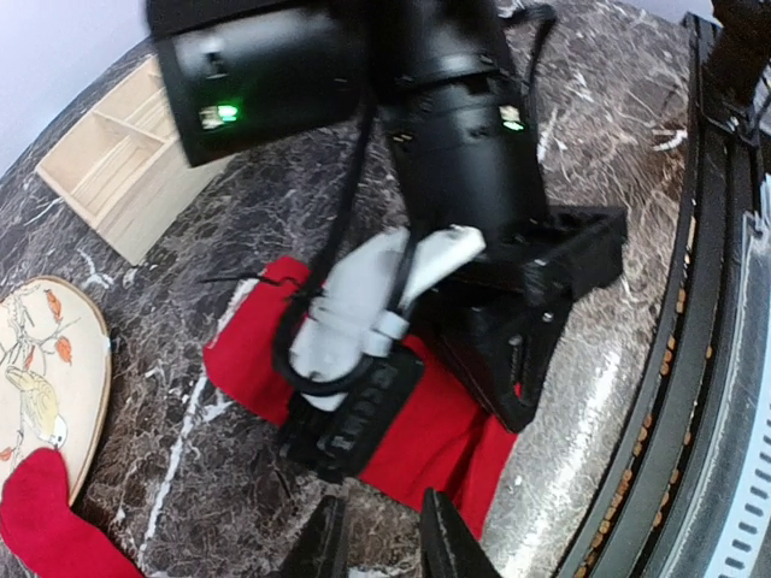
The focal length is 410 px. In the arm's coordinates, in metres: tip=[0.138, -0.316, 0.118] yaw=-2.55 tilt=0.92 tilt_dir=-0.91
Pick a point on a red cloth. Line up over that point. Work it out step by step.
Red cloth: at (442, 444)
Where the gripper would land: (403, 501)
Error right in the picture ≈ 0.020 m
Error up in the picture ≈ 0.028 m
Picture right, in the arm's axes = (cos(yaw), sin(yaw)) = (cos(-2.55), sin(-2.55)) = (-0.830, -0.558)
Picture up, in the arm's axes = (-sin(yaw), cos(yaw)) = (0.558, -0.830)
Move = error right * picture right + error up * picture up = 0.020 * (-0.830, -0.558) + 0.028 * (0.558, -0.830) = (-0.001, -0.034) m
New position = tip + move = (0.138, -0.316) + (-0.001, -0.034) = (0.137, -0.350) m
Length of the move = sqrt((-0.001)^2 + (-0.034)^2) = 0.034 m
Lined up before moving (within 0.02 m)? 0.034 >= 0.02, so no
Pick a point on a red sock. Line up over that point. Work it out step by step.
Red sock: at (60, 547)
Where the gripper would land: (403, 501)
Error right in the picture ≈ -0.205 m
Error up in the picture ≈ -0.053 m
Picture right, in the arm's axes = (cos(yaw), sin(yaw)) = (cos(-2.55), sin(-2.55)) = (-0.830, -0.558)
Picture up, in the arm's axes = (-sin(yaw), cos(yaw)) = (0.558, -0.830)
Move = error right * picture right + error up * picture up = -0.205 * (-0.830, -0.558) + (-0.053) * (0.558, -0.830) = (0.141, 0.158) m
New position = tip + move = (0.138, -0.316) + (0.141, 0.158) = (0.279, -0.158) m
Length of the move = sqrt(0.141^2 + 0.158^2) = 0.212 m
Lined up before moving (within 0.02 m)? 0.212 >= 0.02, so no
